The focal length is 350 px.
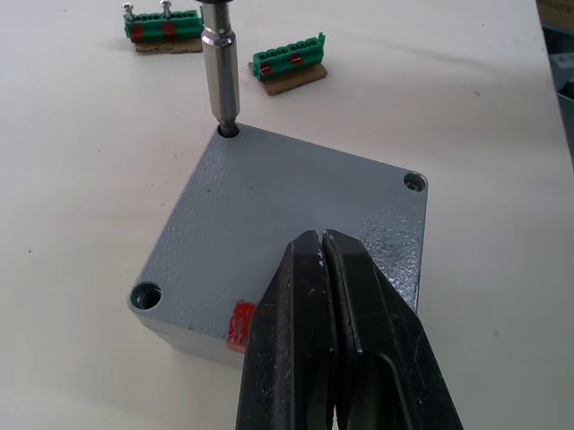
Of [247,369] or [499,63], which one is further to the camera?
[499,63]

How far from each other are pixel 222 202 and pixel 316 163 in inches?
1.37

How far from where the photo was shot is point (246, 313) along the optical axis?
3.66 inches

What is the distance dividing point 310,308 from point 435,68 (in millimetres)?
234

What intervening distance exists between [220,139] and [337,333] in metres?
0.08

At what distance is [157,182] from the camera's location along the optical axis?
0.17 metres

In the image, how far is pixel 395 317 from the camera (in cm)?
6.5

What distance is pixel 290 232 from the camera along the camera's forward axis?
0.351 ft

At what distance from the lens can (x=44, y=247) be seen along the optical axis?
0.15 meters

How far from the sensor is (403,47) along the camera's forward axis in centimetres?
25.0

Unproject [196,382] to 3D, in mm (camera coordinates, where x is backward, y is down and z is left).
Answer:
(-132, 63, 34)

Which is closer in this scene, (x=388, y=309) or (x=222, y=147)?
(x=388, y=309)

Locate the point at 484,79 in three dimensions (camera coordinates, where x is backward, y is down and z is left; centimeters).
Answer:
(-24.3, -9.3, -13.7)

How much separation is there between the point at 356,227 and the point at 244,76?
0.488 ft

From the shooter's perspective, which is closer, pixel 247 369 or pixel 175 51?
pixel 247 369

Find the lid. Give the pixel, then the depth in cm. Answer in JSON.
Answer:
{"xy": [269, 206], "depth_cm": 11.1}

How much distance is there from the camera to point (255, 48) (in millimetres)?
233

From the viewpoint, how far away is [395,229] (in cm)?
11.1
